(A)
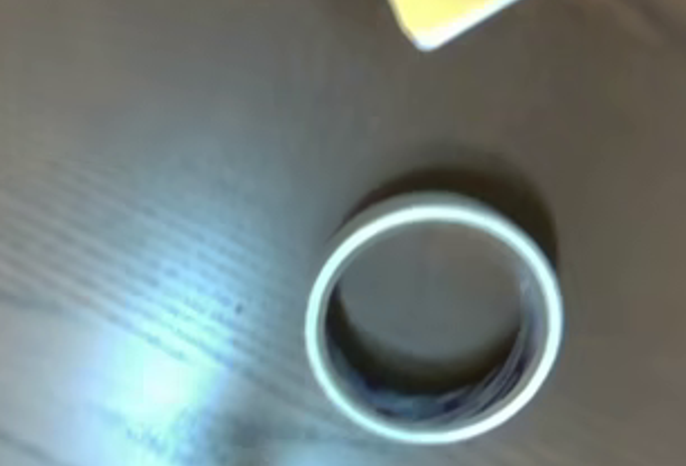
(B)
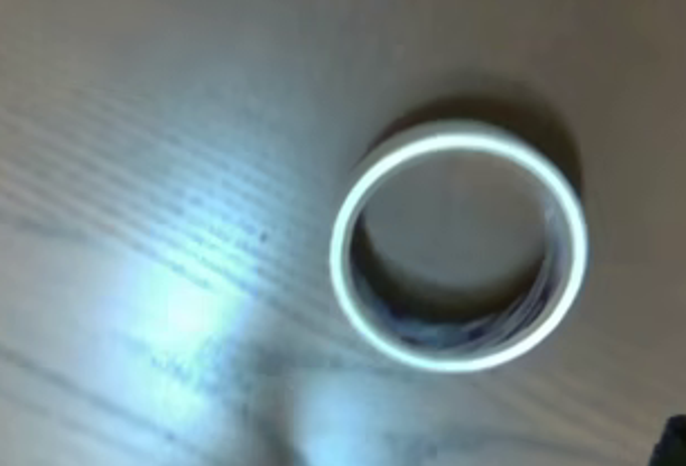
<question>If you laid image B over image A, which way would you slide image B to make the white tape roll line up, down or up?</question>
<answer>down</answer>
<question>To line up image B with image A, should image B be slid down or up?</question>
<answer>down</answer>
